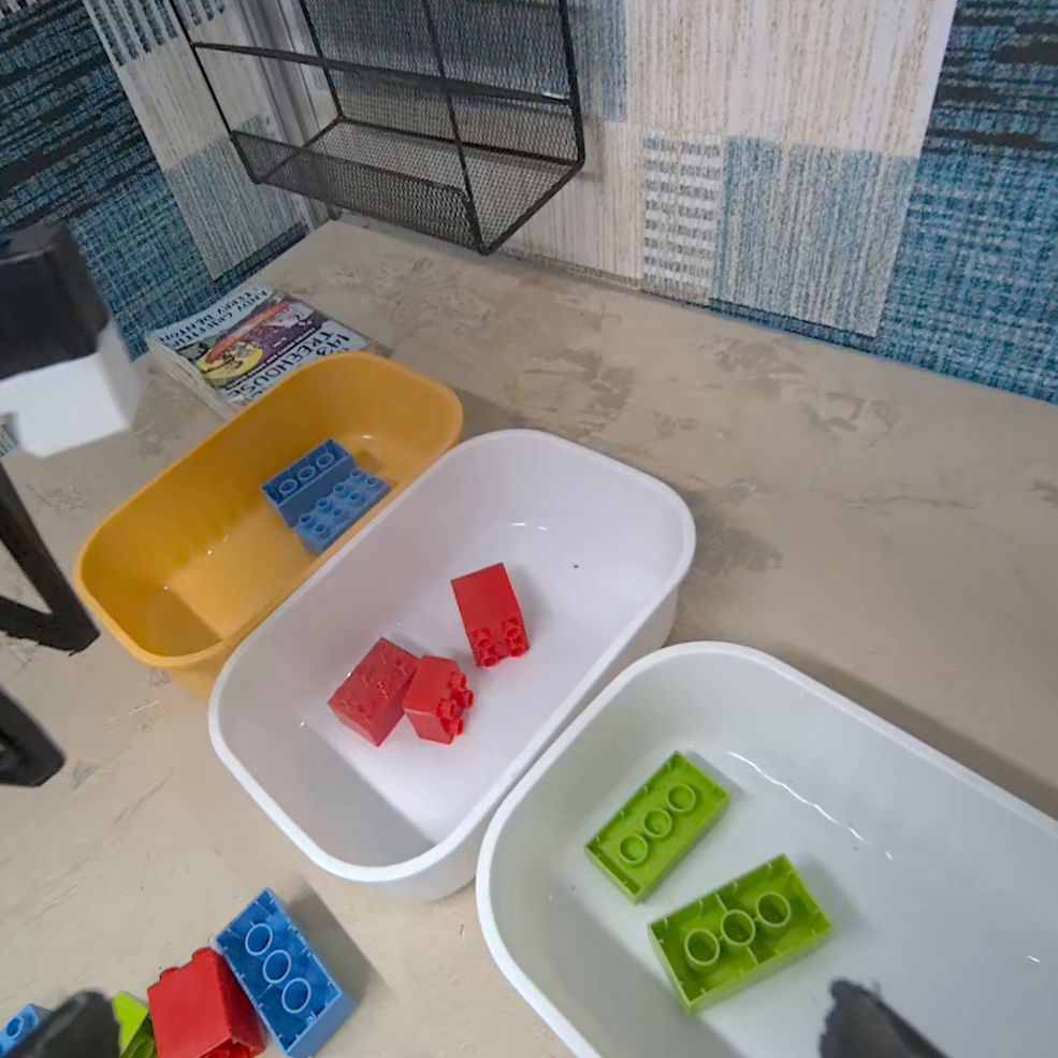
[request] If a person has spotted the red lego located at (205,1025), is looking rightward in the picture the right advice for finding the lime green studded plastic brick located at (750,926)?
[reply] yes
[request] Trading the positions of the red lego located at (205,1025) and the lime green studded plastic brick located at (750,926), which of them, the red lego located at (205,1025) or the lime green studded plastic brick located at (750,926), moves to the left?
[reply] the lime green studded plastic brick
